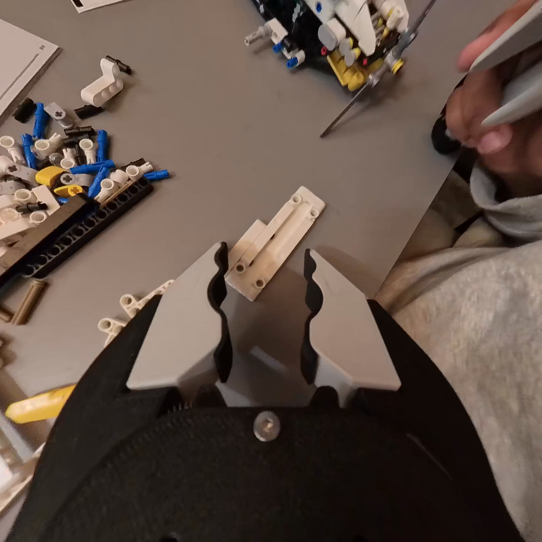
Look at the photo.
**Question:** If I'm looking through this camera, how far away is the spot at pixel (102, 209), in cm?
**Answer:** 13.9

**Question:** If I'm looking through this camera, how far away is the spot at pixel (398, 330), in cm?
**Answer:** 7.8

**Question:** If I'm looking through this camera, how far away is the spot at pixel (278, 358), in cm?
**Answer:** 14.7

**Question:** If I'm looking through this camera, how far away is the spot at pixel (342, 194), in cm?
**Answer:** 17.7

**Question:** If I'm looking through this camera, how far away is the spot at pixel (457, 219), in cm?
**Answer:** 29.4

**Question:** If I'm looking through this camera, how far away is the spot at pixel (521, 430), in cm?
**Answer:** 10.9

